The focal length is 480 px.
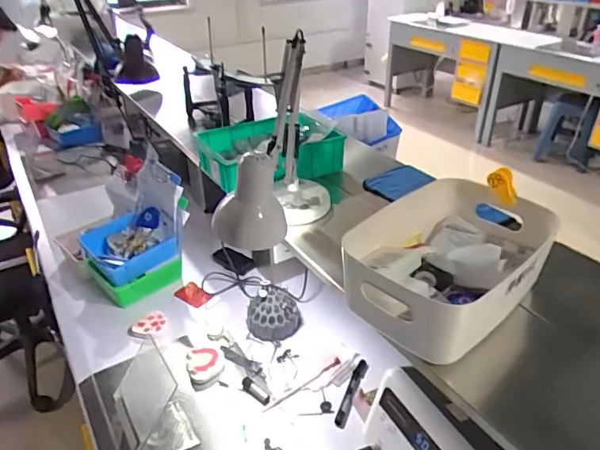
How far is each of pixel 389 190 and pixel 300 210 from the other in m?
0.224

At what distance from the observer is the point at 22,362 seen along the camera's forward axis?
1.777 m

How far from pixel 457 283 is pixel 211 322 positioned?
0.526 m

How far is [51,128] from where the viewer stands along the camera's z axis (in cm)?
177.3

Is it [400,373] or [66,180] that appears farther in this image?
[66,180]

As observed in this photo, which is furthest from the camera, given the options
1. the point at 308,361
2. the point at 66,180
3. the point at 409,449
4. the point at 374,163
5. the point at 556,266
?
the point at 66,180

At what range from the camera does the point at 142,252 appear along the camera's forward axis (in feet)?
3.423

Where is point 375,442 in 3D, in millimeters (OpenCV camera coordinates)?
(114, 330, 724)

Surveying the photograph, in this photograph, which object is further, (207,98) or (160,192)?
(207,98)

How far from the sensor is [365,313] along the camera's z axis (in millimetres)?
653

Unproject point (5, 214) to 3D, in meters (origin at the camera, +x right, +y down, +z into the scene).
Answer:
(-1.508, -0.055, 2.453)

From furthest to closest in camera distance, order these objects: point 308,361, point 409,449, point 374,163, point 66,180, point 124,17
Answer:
point 124,17
point 66,180
point 374,163
point 308,361
point 409,449

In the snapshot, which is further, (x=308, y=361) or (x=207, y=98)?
(x=207, y=98)

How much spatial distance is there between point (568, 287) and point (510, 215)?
19.1cm

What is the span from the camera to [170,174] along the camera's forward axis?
1.028 metres

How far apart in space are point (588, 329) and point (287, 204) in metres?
0.524

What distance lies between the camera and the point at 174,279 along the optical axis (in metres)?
1.106

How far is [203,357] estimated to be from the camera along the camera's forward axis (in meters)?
0.904

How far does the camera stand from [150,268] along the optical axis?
3.536 ft

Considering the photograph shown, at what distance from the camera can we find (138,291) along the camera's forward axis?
106.7 centimetres

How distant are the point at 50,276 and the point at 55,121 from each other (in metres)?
0.935

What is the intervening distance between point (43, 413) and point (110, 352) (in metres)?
1.036

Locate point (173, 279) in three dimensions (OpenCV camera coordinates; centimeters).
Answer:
(-29.3, 12.6, 110.5)
